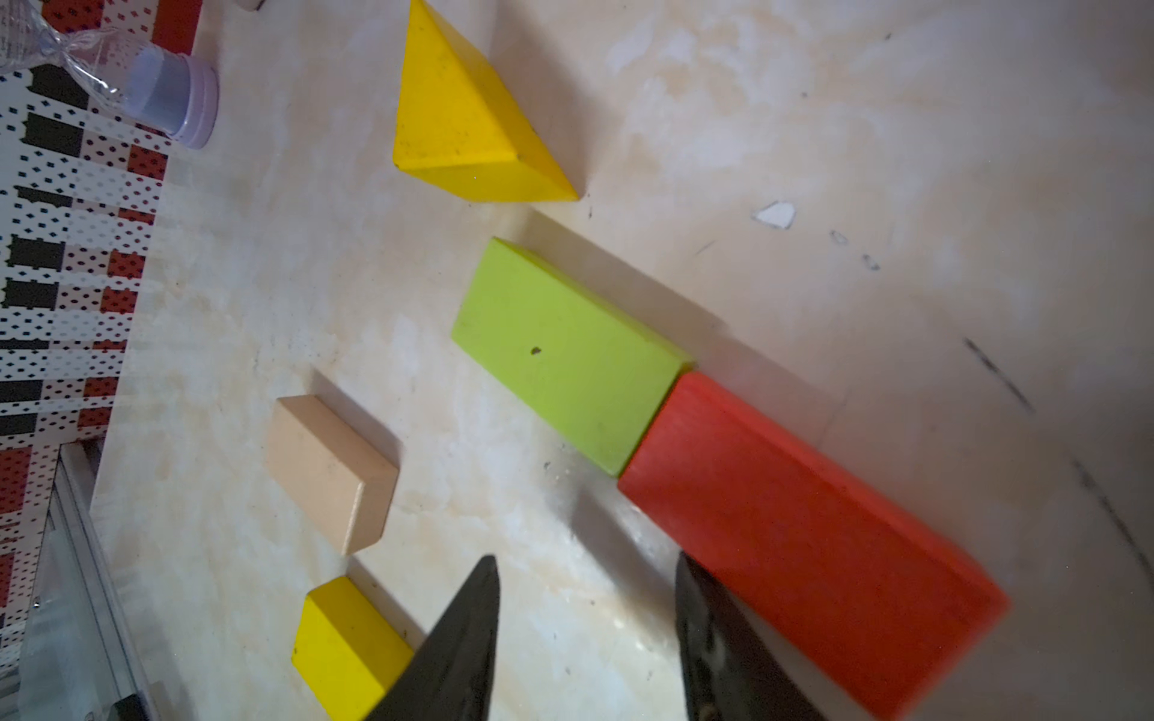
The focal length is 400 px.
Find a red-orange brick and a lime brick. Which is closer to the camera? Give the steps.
Red-orange brick: pixel (812, 542), depth ≈ 7.3 cm
Lime brick: pixel (563, 355), depth ≈ 9.7 cm
Compare the depths: 7.3 < 9.7
Answer: red-orange brick
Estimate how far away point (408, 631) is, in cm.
14.5
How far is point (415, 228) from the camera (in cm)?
14.4
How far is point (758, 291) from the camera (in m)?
0.09
